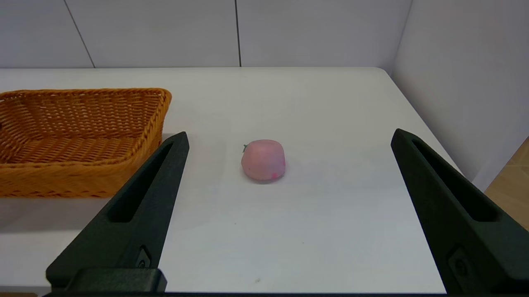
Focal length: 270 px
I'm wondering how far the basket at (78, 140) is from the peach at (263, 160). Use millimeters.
348 mm.
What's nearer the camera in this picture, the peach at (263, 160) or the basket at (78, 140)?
The peach.
